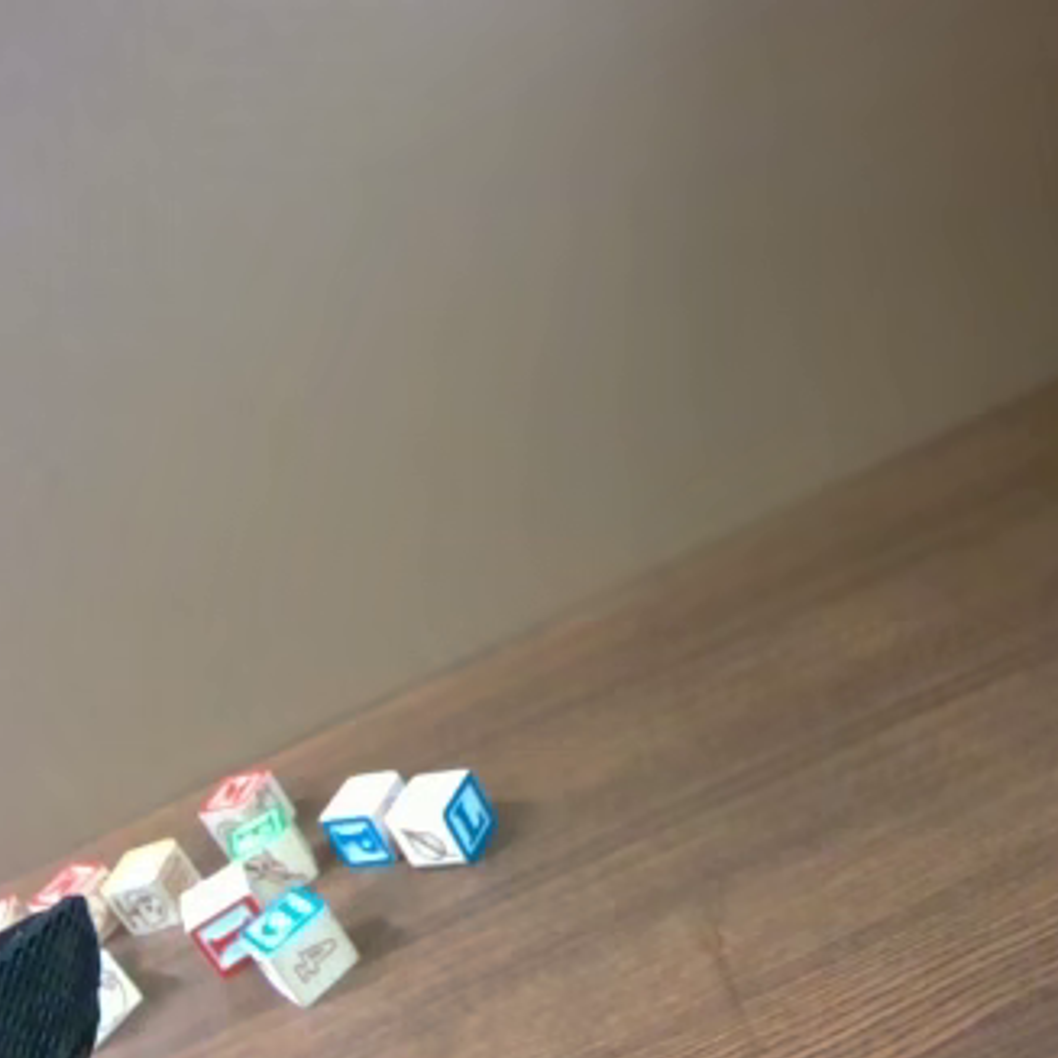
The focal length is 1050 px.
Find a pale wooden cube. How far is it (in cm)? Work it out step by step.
Pixel: (150, 878)
Edges: (130, 851), (173, 923)
Size in pixels = sqrt((173 - 130)**2 + (923 - 851)**2) = 84 px
True size ~ 4.2 cm
Distance from the camera = focal length * true size / size in pixels = 1050 * 4.2 / 84 = 52.5 cm
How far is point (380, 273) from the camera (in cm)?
56.7
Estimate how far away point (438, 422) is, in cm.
59.9
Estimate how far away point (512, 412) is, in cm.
60.6
